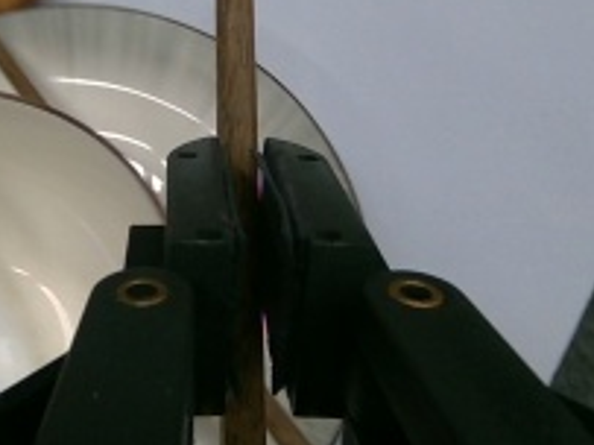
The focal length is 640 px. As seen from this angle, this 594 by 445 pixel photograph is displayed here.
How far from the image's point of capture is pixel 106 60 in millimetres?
214

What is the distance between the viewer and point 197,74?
0.217 metres

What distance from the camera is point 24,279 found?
18.1 cm

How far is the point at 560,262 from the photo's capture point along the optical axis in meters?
0.257

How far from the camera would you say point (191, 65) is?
0.217m

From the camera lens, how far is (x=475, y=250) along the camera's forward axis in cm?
25.0

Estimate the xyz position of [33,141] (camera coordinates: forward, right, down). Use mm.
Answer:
(154, -67, -20)

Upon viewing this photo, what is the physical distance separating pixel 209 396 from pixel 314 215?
0.086 feet

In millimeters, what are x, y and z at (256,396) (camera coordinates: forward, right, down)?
(91, -6, 24)

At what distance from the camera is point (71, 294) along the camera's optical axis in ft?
0.600

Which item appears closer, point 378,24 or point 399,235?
point 399,235

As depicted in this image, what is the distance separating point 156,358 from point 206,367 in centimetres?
1.9

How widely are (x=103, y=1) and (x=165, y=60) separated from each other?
51 mm

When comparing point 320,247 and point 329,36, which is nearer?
point 320,247

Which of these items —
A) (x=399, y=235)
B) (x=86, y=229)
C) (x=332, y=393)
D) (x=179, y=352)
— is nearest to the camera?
(x=179, y=352)

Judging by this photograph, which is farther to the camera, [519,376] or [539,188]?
[539,188]

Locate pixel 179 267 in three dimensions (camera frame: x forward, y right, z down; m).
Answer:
(0.076, -0.014, 0.005)

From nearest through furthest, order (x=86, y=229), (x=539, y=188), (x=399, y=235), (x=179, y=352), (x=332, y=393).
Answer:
1. (x=179, y=352)
2. (x=332, y=393)
3. (x=86, y=229)
4. (x=399, y=235)
5. (x=539, y=188)

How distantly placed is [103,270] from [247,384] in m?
0.098

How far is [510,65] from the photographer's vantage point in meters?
0.281

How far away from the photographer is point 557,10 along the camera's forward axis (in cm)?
29.8

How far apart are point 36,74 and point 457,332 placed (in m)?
0.185
